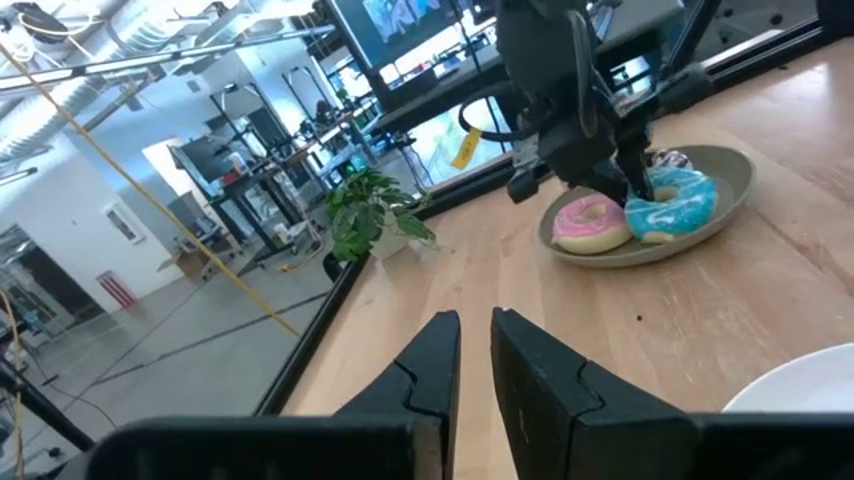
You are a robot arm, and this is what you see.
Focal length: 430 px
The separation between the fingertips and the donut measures 326 millimeters.
